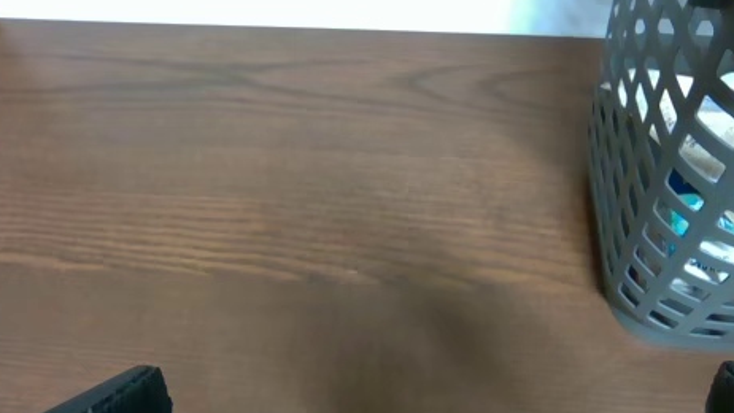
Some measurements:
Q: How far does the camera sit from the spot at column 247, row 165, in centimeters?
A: 49.7 centimeters, roughly.
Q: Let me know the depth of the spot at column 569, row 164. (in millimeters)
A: It's 472 millimeters away.
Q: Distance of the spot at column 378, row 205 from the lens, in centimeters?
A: The depth is 45.6 centimeters.
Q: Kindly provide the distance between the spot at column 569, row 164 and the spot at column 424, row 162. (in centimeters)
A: 13.6 centimeters
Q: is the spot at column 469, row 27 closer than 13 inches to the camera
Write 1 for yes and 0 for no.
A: 0
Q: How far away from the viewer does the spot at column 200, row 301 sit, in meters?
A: The spot at column 200, row 301 sits about 0.408 meters away.
